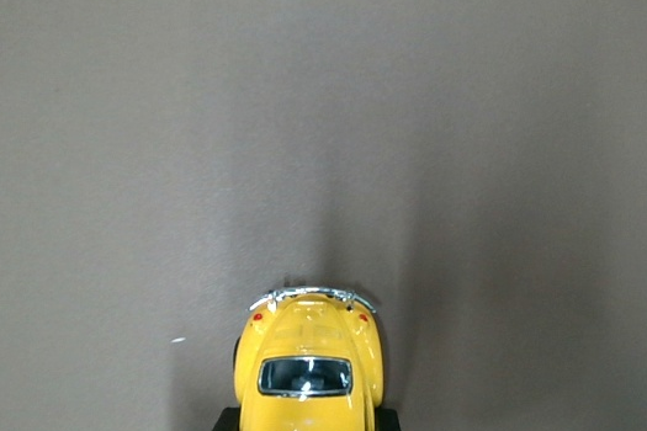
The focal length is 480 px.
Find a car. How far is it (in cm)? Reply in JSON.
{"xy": [308, 376], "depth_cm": 13.8}
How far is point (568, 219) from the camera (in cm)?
16.4
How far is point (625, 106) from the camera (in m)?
0.163
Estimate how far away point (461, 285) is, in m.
0.162
